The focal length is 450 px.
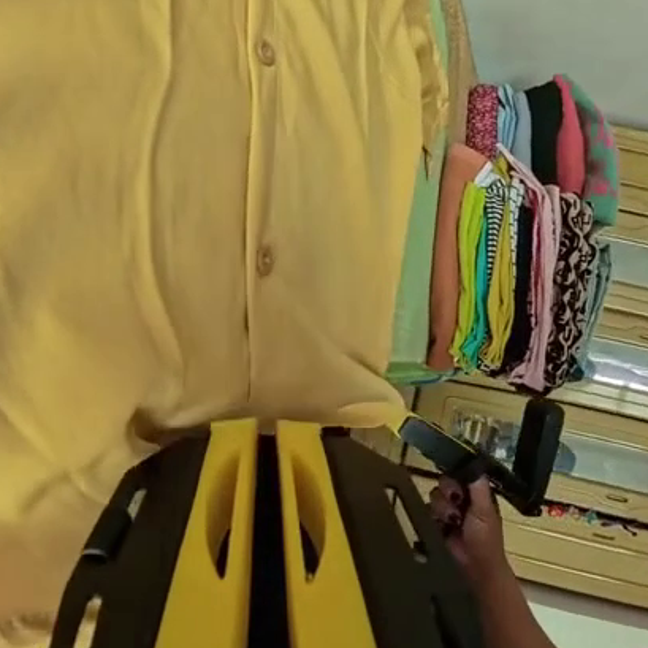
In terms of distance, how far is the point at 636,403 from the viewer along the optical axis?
4.582 ft

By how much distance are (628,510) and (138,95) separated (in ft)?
5.90

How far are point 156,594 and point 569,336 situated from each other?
804 mm

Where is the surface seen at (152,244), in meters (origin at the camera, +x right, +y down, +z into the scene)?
(-0.061, -0.031, 0.156)

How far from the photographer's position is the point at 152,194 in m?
0.16

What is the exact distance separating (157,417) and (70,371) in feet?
0.13

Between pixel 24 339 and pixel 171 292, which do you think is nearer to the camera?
pixel 24 339

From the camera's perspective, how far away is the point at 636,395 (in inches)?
55.13

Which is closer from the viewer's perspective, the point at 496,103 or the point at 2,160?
the point at 2,160

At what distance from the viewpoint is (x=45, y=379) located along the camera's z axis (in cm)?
11.3

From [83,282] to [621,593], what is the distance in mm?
1961

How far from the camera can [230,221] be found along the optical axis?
19.7 centimetres

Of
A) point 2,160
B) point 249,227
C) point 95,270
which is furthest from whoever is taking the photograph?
point 249,227

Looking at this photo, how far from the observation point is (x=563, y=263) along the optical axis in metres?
0.73

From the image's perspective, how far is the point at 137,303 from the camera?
146 mm

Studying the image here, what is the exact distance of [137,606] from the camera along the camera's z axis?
6.0cm

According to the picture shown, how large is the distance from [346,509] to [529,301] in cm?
74.7

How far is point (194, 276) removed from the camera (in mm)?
176

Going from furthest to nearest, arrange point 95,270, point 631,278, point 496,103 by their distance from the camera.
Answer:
point 631,278 → point 496,103 → point 95,270

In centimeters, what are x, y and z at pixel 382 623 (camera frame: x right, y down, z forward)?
(1.1, 4.8, 6.2)

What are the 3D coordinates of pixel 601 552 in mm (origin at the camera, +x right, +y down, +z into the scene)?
(1058, 758, 1334)

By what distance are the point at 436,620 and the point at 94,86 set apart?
0.577ft

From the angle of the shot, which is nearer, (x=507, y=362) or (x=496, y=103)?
(x=507, y=362)
